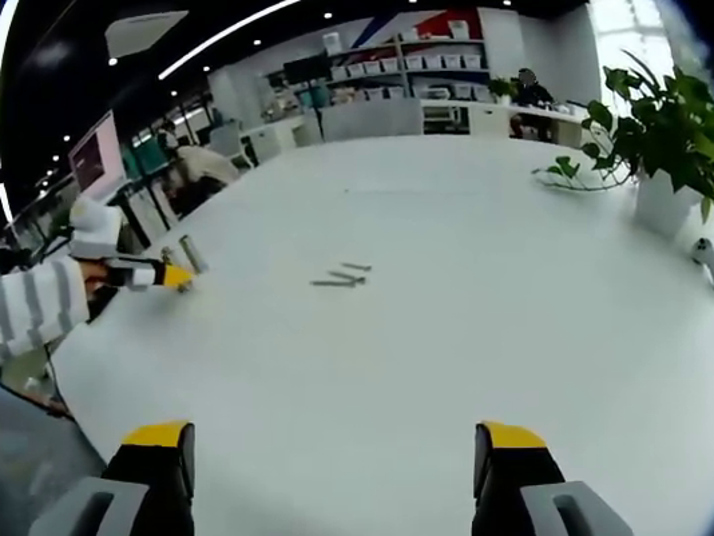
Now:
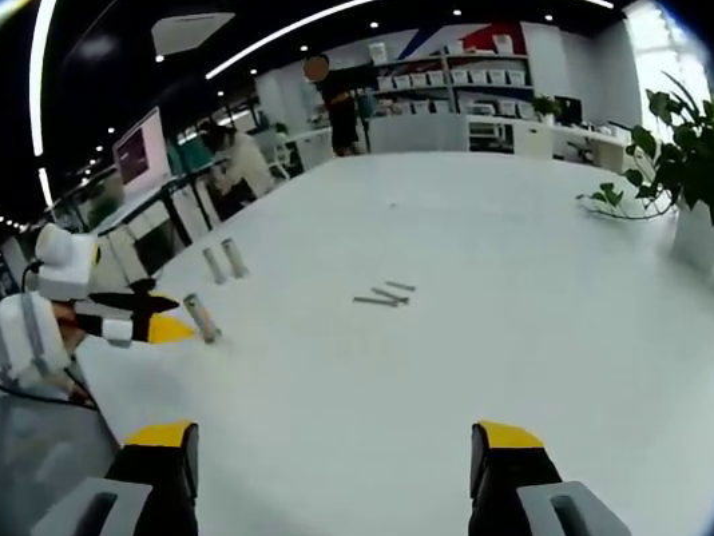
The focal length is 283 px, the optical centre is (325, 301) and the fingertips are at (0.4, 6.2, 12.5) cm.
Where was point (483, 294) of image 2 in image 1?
[440, 270]
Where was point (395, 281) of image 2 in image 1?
[351, 262]
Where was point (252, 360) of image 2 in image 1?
[217, 353]
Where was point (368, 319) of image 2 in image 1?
[327, 302]
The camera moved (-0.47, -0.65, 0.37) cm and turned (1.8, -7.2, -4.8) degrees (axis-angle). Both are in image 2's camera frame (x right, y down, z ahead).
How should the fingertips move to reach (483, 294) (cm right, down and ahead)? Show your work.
Match in image 1: (440, 270)
Lens distortion: too large to triangulate
Depth by eye ≈ 28.0 cm
Right of the camera ≈ 17.5 cm
Down from the camera ≈ -0.8 cm
Offset = (right, down, depth) - fingertips = (17.5, -0.8, 28.0) - (0.4, 6.2, 12.5) = (17.1, -7.0, 15.5) cm
Would the fingertips close on that exact spot? no
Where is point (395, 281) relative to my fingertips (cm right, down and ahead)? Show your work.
Match in image 1: (351, 262)
Lens distortion: small
Corrected for the turn = (351, 262) rotated by (-1.8, 7.2, 4.8) degrees = (390, 274)
Shift in y = 274 - 281 = -7 px, too small to triangulate
Depth by eye ≈ 33.9 cm
Right of the camera ≈ 8.5 cm
Down from the camera ≈ -2.5 cm
Offset = (right, down, depth) - fingertips = (8.5, -2.5, 33.9) - (0.4, 6.2, 12.5) = (8.1, -8.7, 21.4) cm
Would the fingertips close on that exact spot? no
